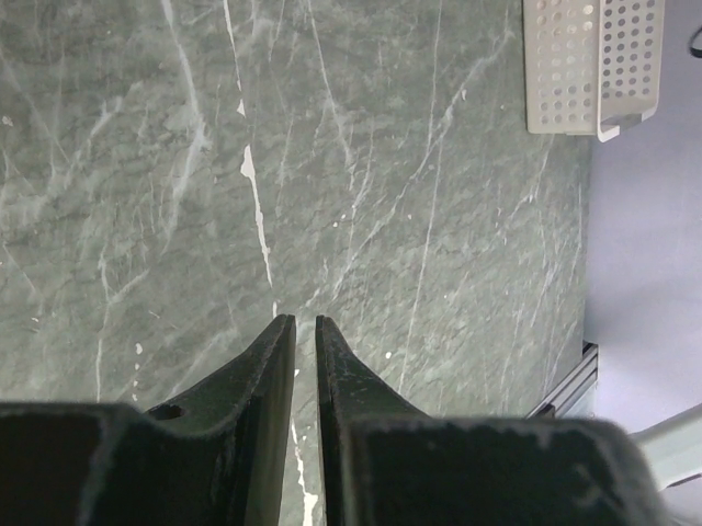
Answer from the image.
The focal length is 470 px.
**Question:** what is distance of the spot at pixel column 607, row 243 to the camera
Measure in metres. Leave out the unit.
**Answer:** 0.803

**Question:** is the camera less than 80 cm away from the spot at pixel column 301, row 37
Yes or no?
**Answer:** yes

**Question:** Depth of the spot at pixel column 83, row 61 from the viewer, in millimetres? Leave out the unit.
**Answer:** 237

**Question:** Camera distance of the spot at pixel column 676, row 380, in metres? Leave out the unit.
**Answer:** 0.791

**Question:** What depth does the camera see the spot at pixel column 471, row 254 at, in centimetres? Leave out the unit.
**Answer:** 52.7

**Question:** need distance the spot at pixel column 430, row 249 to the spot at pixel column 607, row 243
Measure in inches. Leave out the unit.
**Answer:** 18.7

